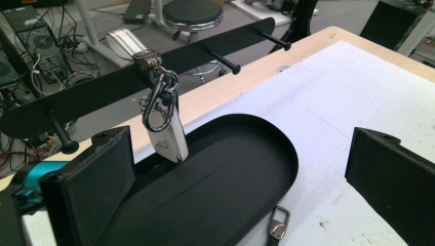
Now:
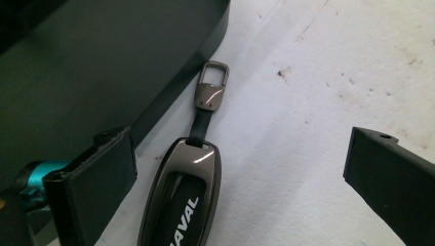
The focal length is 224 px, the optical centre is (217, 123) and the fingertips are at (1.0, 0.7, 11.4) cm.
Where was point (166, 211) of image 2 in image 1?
out of view
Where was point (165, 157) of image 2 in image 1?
out of view
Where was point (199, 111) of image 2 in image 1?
[271, 237]
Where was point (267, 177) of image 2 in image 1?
out of view
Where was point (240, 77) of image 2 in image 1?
[296, 220]
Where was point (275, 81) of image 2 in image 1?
[318, 228]
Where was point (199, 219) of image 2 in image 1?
out of view
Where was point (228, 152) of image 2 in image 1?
out of view
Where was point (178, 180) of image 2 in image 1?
out of view
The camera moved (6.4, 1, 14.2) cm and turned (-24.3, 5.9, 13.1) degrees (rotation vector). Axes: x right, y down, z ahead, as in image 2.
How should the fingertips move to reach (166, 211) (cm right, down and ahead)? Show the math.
Match in image 1: out of view, so can't triangulate
Estimated depth: about 13.6 cm
Right of the camera = (x - centre x) * depth / focal length = (166 - 217) * 13.6 / 224 = -3.1 cm
Down from the camera = (y - centre y) * depth / focal length = (211 - 123) * 13.6 / 224 = 5.3 cm
From the fingertips = (right, down, depth) - fingertips = (-3.1, 5.3, 13.6) - (1.0, 0.7, 11.4) = (-4.1, 4.6, 2.2) cm
Between the fingers? no
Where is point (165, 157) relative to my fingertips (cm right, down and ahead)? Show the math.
Match in image 1: out of view, so can't triangulate
Estimated depth: about 14.0 cm
Right of the camera = (x - centre x) * depth / focal length = (165 - 217) * 14.0 / 224 = -3.2 cm
Down from the camera = (y - centre y) * depth / focal length = (157 - 123) * 14.0 / 224 = 2.1 cm
From the fingertips = (right, down, depth) - fingertips = (-3.2, 2.1, 14.0) - (1.0, 0.7, 11.4) = (-4.2, 1.4, 2.6) cm
Between the fingers? no
